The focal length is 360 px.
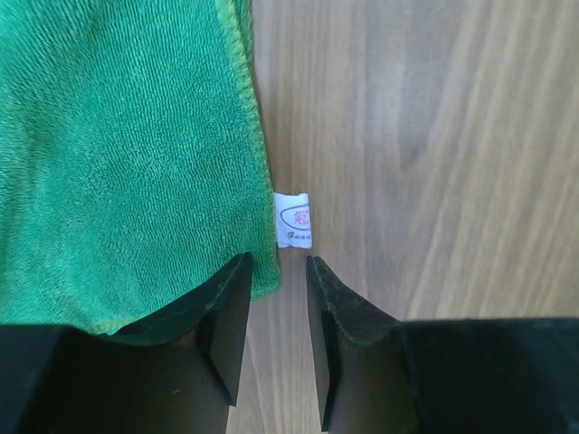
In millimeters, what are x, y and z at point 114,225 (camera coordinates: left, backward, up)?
(75, -149, -1)

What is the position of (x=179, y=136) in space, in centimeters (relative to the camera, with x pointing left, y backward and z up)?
(4.2, -13.3, 3.2)

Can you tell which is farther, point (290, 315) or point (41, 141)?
point (290, 315)

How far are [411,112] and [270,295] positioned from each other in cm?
9.9

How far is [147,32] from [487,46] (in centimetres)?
11.6

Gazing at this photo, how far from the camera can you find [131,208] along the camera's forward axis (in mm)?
146

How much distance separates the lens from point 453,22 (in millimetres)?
117

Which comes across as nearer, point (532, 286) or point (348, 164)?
point (348, 164)

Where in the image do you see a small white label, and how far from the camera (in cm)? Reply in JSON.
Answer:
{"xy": [293, 219], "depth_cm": 14.8}

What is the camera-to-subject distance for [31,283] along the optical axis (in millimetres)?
163

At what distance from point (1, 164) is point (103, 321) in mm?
83

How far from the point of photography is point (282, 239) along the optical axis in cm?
15.2

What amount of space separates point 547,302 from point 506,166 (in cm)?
7.6

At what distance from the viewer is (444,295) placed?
16.5 centimetres

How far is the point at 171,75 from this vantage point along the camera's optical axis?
0.124 metres

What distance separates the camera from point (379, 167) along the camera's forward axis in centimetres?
13.9

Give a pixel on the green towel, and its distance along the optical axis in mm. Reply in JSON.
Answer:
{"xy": [118, 154], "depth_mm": 136}

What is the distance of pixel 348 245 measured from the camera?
15.4 cm
